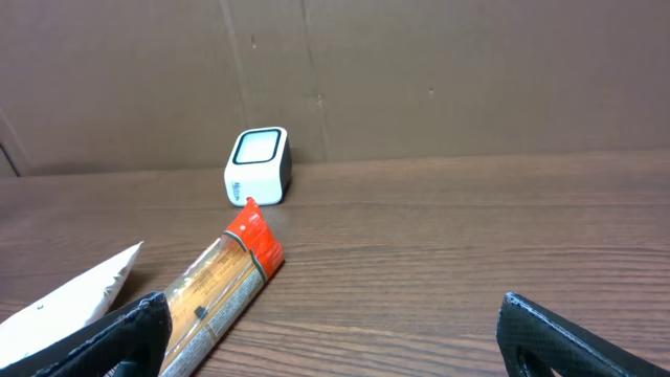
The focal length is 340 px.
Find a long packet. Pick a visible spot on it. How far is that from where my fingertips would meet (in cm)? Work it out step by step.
Where the fingertips would meet: pixel (331, 311), depth ≈ 9.5 cm
Long packet: pixel (210, 293), depth ≈ 29.7 cm
Forward = object depth - fingertip depth = 29.7 - 9.5 = 20.2 cm
Right of the fingertips ≈ -10.6 cm
Down from the fingertips ≈ 5.9 cm
Distance = √(forward² + right² + down²) = √(20.2² + (-10.6)² + 5.9²) = 23.6 cm
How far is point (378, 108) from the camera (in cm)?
60.0
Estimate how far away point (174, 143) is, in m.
0.732
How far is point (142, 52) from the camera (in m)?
0.652
